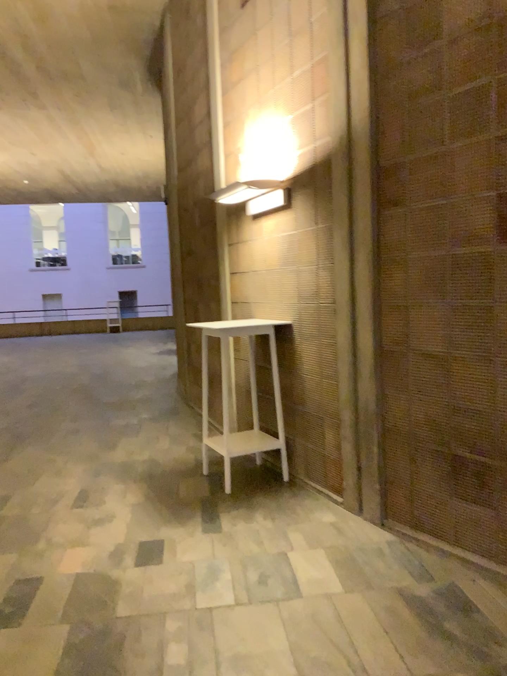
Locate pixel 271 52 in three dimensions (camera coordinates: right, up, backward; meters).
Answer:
(0.14, 1.97, -3.99)

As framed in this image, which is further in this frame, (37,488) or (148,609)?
(37,488)

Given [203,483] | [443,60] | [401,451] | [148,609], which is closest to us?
[148,609]

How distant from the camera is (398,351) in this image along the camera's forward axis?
3.09 meters

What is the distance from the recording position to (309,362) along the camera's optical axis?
3805 mm

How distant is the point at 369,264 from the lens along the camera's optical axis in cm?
321

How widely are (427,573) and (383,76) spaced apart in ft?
8.37

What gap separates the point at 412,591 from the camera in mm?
2576

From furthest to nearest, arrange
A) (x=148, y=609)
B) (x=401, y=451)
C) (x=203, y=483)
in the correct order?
(x=203, y=483)
(x=401, y=451)
(x=148, y=609)

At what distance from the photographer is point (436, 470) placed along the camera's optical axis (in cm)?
294

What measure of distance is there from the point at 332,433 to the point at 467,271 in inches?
55.6

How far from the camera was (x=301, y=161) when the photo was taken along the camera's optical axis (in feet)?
12.0

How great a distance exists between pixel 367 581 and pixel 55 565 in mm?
1606

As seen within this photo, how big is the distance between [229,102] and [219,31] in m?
0.65

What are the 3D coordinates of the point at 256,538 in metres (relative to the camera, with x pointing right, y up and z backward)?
(0.02, -1.17, -3.17)

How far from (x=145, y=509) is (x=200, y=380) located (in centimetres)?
108

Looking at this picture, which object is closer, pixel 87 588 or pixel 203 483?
pixel 87 588

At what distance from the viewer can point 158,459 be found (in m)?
4.62

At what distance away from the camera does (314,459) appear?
3.86m

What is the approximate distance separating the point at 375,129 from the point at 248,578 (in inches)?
96.1

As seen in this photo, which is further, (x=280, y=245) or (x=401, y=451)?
(x=280, y=245)

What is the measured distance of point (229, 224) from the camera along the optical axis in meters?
4.94

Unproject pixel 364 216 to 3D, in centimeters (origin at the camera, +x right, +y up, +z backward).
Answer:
(64, 65, -319)
